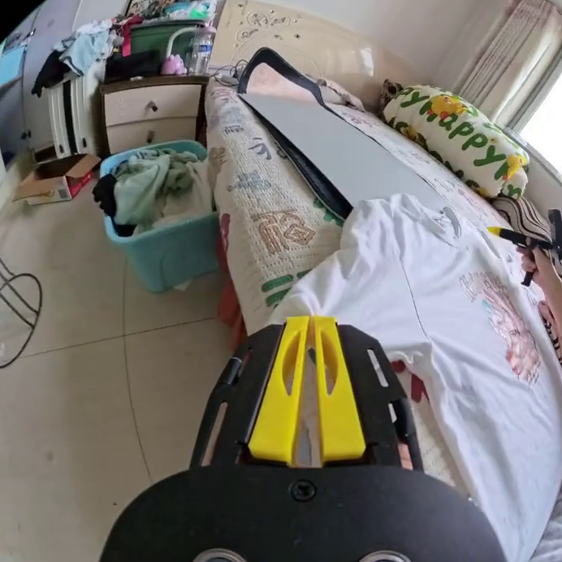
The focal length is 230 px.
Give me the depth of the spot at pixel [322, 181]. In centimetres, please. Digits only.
40.4

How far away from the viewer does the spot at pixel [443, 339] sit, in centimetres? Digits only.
22.9

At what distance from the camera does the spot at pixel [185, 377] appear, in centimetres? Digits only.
60.3

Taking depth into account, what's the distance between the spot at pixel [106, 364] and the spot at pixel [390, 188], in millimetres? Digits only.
919

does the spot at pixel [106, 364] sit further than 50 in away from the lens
no

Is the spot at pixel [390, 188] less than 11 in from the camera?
no

